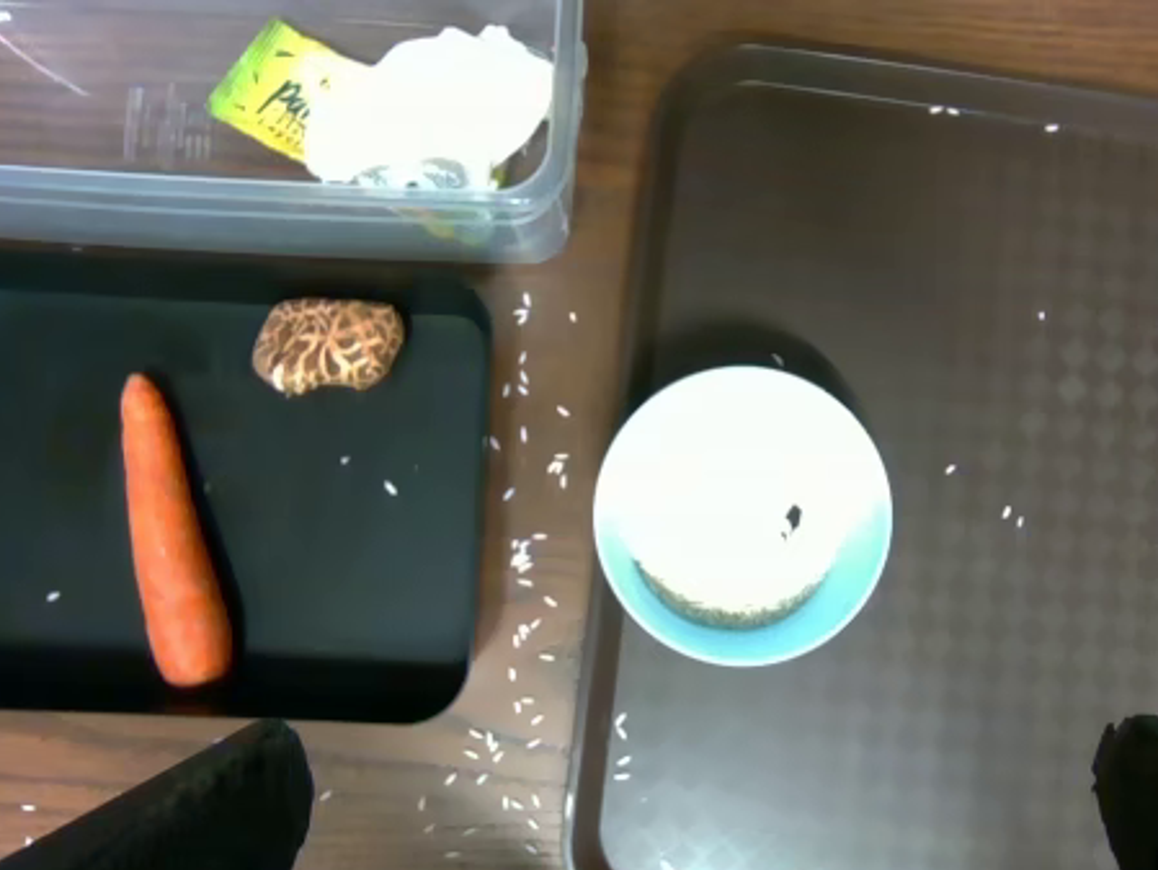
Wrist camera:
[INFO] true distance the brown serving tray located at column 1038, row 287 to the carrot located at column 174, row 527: 40.0 cm
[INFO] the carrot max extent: 13.7 cm
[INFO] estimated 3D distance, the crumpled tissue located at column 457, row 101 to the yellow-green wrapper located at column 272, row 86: 8.6 cm
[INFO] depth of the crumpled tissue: 36.6 cm
